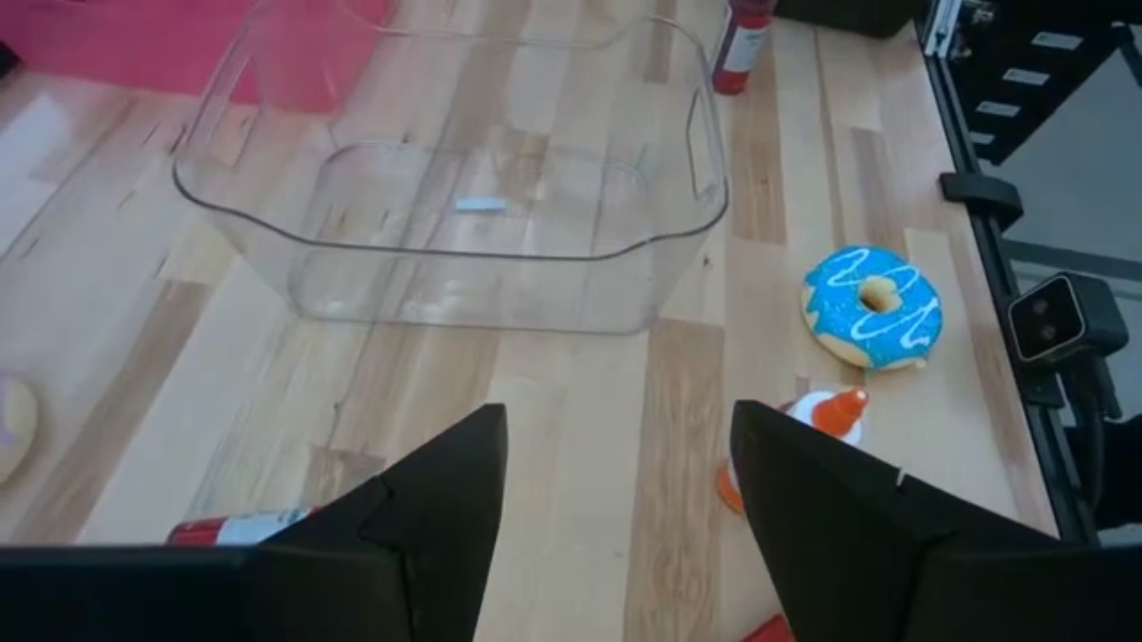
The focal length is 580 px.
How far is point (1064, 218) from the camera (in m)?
1.670
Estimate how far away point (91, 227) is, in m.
0.360
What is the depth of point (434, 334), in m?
0.344
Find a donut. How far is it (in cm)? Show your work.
Position in the image: (869, 300)
Edges: (803, 307), (939, 307)
Size in pixels = 939 − 803 = 136 px
Real size ≈ 8.0 cm
Distance = focal length × real size / size in pixels = 580 × 8.0 / 136 = 34.1 cm
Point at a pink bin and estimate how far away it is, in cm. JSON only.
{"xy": [132, 43], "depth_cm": 39.2}
